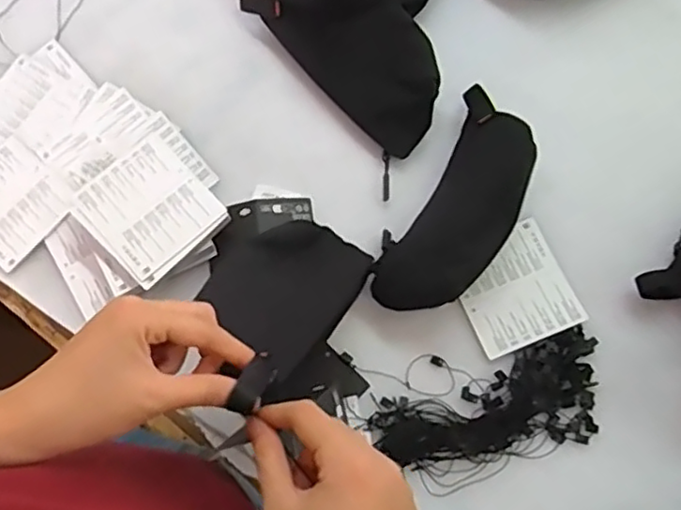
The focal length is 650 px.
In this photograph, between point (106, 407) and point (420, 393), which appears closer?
point (106, 407)

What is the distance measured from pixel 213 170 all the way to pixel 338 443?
335mm

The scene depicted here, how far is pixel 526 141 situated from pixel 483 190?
2.36 inches

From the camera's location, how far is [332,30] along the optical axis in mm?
587

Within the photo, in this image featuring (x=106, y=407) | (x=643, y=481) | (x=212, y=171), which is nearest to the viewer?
(x=106, y=407)

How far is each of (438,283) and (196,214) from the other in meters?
0.205

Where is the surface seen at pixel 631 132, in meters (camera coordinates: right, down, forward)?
(0.276, -0.116, 0.613)

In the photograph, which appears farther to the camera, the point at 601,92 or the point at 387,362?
the point at 601,92

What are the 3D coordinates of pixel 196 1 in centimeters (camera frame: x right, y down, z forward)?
(-14.0, -24.7, 63.1)

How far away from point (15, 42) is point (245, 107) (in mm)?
240

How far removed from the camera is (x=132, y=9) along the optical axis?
0.632 m

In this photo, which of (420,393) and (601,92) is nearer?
(420,393)

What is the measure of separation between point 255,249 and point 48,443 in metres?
0.223

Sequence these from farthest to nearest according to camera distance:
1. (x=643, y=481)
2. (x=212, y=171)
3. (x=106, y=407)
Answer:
1. (x=212, y=171)
2. (x=643, y=481)
3. (x=106, y=407)

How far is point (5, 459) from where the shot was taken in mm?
309

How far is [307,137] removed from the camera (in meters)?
0.590

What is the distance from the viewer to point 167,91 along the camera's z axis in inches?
23.79

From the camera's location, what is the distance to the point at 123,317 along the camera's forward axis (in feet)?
1.113

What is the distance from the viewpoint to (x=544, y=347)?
526 mm

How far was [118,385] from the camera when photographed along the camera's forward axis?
1.075ft

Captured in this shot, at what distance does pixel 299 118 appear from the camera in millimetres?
595

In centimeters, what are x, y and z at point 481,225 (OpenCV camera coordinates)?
(10.9, -2.3, 50.2)

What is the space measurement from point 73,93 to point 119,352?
370 millimetres
